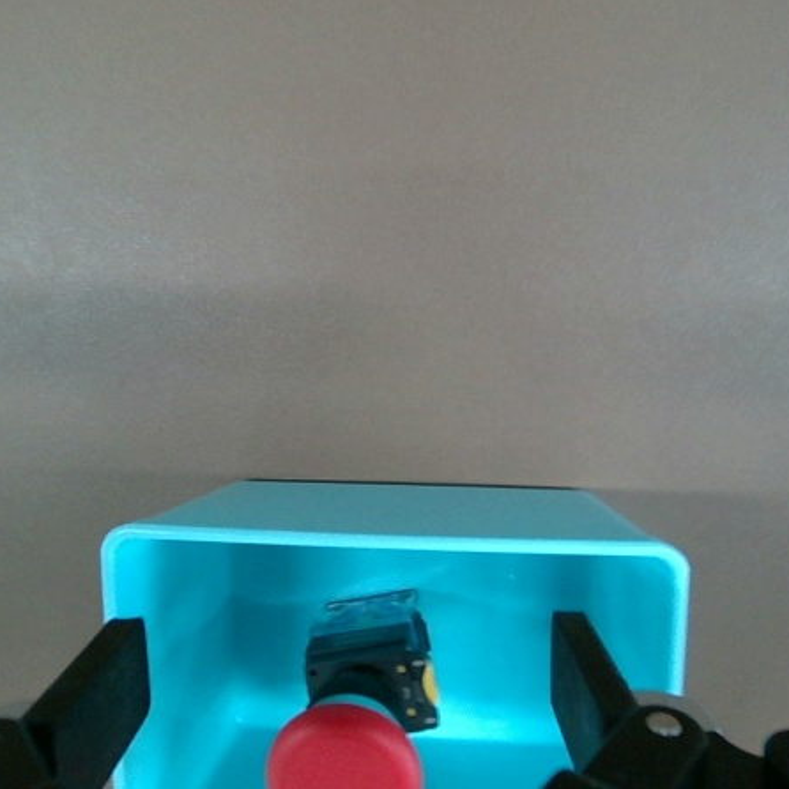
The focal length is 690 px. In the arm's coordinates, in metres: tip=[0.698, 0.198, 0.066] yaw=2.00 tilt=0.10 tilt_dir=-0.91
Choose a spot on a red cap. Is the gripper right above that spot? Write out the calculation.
Red cap: at (342, 754)
Spot straight below the gripper: (388, 528)
Offset right in the picture ≈ -0.002 m
Offset up in the picture ≈ -0.026 m
Picture right, in the arm's axes = (cos(yaw), sin(yaw)) = (cos(2.00), sin(2.00)) = (-0.416, 0.909)
Picture up, in the arm's axes = (-sin(yaw), cos(yaw)) = (-0.909, -0.416)
Move = offset right * picture right + offset up * picture up = -0.002 * (-0.416, 0.909) + (-0.026) * (-0.909, -0.416) = (0.024, 0.009) m
Target = tip + move = (0.698, 0.198) + (0.024, 0.009) = (0.722, 0.207) m
Length of the move = sqrt(0.024^2 + 0.009^2) = 0.026 m
Lined up (within 0.02 m)? 0.026 >= 0.02, so no
